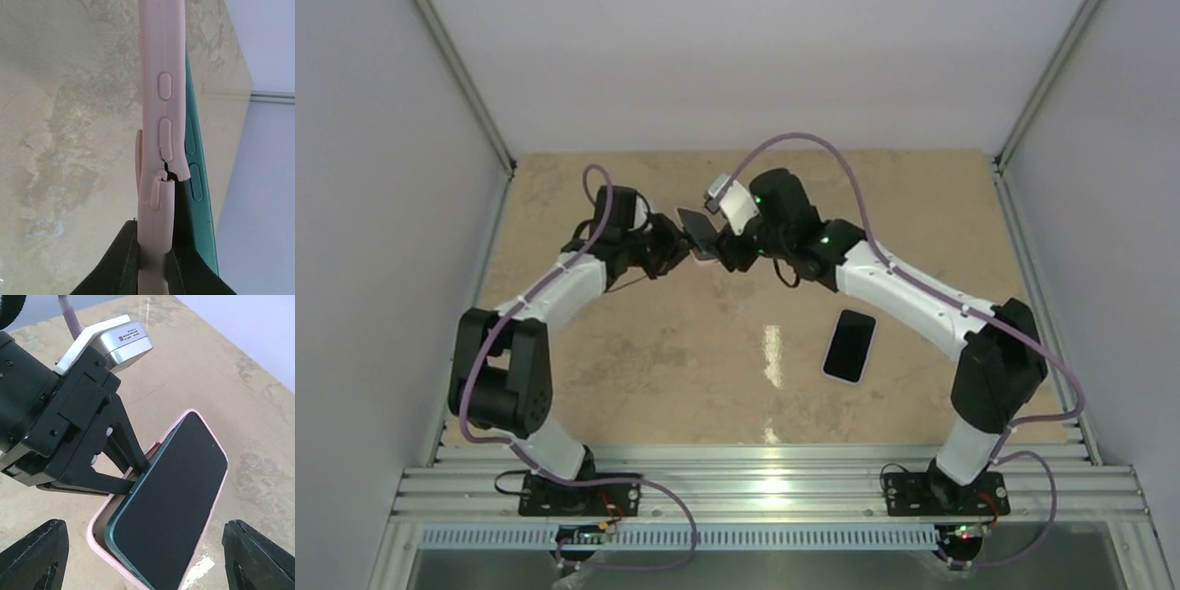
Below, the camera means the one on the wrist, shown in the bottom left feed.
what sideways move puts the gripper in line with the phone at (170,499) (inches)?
0.7 inches to the right to line up with the phone at (170,499).

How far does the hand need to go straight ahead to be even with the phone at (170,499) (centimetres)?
Around 7.9 centimetres forward.

